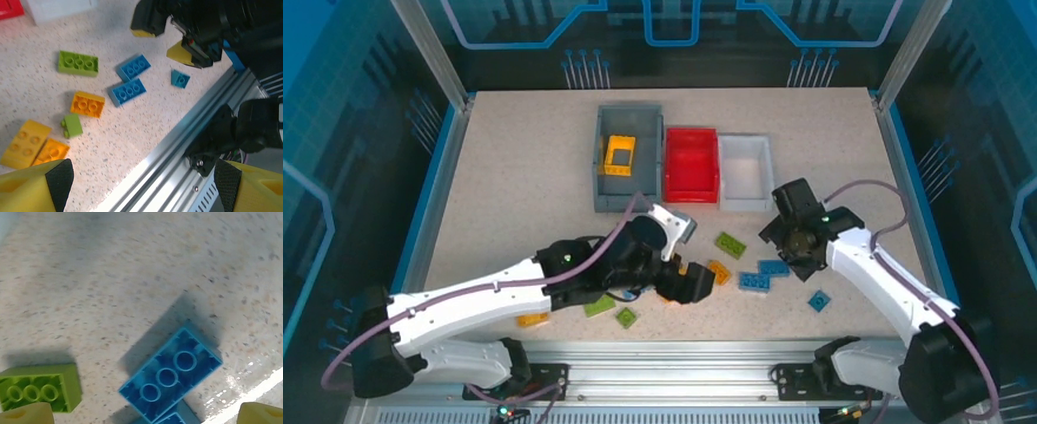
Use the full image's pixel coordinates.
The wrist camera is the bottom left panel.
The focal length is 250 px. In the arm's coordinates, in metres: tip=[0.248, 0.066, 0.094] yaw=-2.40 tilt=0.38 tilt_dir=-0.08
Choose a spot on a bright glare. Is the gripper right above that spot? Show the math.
Bright glare: pixel (263, 388)
Where the gripper would land: (170, 362)
Gap right in the picture ≈ 0.059 m
Gap up in the picture ≈ -0.021 m
Picture right, in the arm's axes = (cos(yaw), sin(yaw)) = (cos(-2.40), sin(-2.40)) = (-0.737, -0.675)
Picture up, in the arm's axes = (-sin(yaw), cos(yaw)) = (0.675, -0.737)
Move = gap right × picture right + gap up × picture up = 0.059 × (-0.737, -0.675) + (-0.021) × (0.675, -0.737) = (-0.058, -0.024) m
New position = tip + move = (0.248, 0.066) + (-0.058, -0.024) = (0.190, 0.042) m
Length of the move = √((-0.058)² + (-0.024)²) = 0.063 m
Lined up (within 0.02 m)? 0.063 ≥ 0.02, so no
